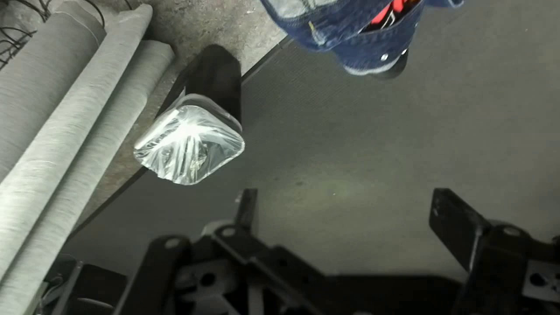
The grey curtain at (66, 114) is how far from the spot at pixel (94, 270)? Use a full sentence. The segment joining the spot at pixel (94, 270) and the grey curtain at (66, 114) has a length of 11.5 ft.
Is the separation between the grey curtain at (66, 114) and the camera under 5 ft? Yes
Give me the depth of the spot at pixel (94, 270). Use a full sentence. In camera coordinates, the spot at pixel (94, 270) has a depth of 12.0 ft.
